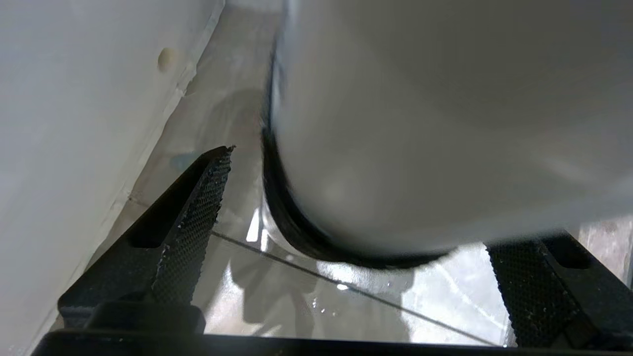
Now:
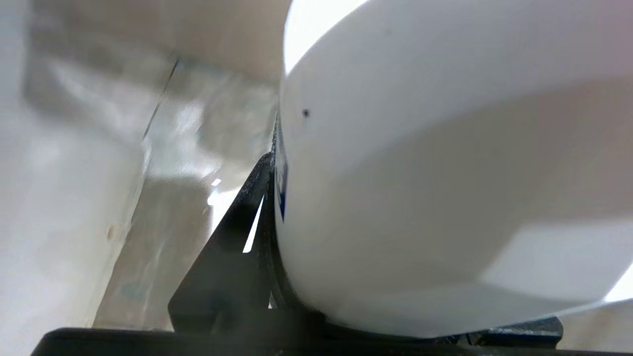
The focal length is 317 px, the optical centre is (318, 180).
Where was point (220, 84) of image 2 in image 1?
out of view
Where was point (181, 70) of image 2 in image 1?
out of view
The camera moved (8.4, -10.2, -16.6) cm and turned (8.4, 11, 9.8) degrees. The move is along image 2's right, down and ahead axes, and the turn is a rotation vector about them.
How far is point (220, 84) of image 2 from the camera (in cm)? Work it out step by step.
Same point in image 1: out of view, so can't triangulate
Estimated depth ≈ 41.5 cm
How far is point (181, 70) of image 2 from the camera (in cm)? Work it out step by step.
Same point in image 1: out of view, so can't triangulate
Estimated depth ≈ 40.3 cm
